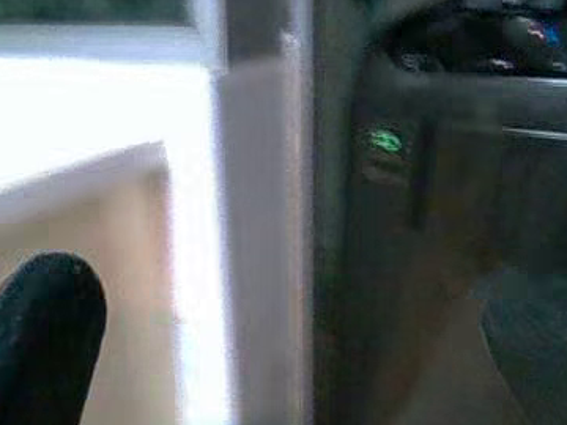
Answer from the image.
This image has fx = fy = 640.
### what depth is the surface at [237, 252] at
61.8 cm, roughly.

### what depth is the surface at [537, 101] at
57.0 cm, roughly.

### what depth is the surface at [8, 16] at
88.1 cm, roughly.

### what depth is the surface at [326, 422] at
81.3 cm, roughly.

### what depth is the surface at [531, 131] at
57.2 cm, roughly.

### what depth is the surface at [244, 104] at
57.9 cm, roughly.

